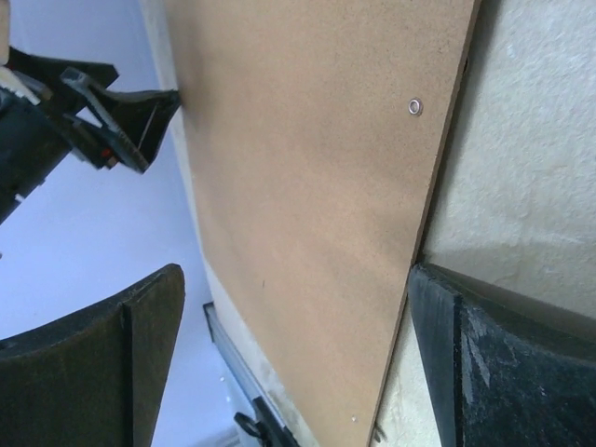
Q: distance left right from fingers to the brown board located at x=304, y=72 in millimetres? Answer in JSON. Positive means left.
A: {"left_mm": -4}
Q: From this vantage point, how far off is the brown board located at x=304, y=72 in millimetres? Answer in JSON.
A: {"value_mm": 177}
